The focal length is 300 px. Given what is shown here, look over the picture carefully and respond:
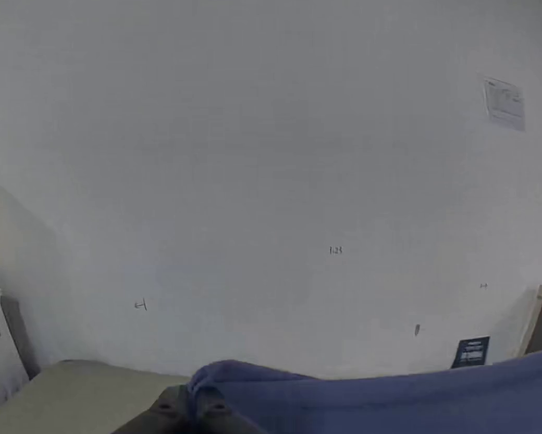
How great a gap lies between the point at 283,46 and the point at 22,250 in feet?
3.915

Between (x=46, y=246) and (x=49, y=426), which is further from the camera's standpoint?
(x=46, y=246)

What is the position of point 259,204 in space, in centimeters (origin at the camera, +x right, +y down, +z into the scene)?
(-3.3, -3.7, 86.5)

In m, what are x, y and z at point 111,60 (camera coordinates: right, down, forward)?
(-0.464, -0.528, 0.778)

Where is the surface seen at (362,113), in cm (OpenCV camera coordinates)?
(27.3, -30.0, 82.2)

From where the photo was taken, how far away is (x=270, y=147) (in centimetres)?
83.8

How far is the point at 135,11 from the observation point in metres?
0.752

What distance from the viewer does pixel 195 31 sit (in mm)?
775

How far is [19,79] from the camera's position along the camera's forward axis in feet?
2.499

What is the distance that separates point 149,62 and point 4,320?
1.111 meters

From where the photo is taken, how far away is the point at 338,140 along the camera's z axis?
0.836m

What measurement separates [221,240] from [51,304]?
766 mm

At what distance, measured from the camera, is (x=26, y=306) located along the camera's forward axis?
915mm

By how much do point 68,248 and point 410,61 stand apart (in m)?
1.297

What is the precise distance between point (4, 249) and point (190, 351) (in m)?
0.906

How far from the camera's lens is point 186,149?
0.834 m

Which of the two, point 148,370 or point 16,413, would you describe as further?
point 148,370

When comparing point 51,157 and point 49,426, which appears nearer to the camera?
point 49,426

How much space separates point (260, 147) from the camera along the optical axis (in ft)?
2.751

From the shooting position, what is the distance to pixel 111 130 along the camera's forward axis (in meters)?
0.816

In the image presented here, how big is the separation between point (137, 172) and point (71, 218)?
30.8 centimetres
